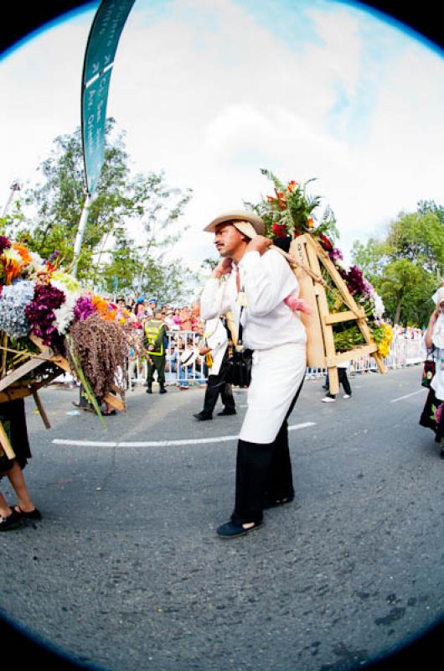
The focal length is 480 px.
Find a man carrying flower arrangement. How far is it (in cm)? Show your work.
Pixel: (269, 360)
Endpoints: (249, 214), (259, 526)
Size in the image = √((259 − 249)² + (526 − 214)²) = 312 px
Real size ≈ 191.9 cm
Depth = focal length × real size ÷ size in the image = 480 × 191.9 ÷ 312 = 295.2 cm
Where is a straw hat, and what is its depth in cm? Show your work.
Pixel: (240, 223)
Endpoints: (212, 221), (264, 225)
Size in the image = √((264 − 212)² + (225 − 221)²) = 52 px
Real size ≈ 25.0 cm
Depth = focal length × real size ÷ size in the image = 480 × 25.0 ÷ 52 = 230.8 cm
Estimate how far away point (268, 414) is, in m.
2.958
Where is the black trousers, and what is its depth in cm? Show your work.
Pixel: (263, 473)
Endpoints: (241, 523), (303, 381)
Size in the image = √((303 − 241)² + (523 − 381)²) = 155 px
Real size ≈ 96.1 cm
Depth = focal length × real size ÷ size in the image = 480 × 96.1 ÷ 155 = 297.6 cm
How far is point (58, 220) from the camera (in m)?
2.221
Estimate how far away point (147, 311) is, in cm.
243.4
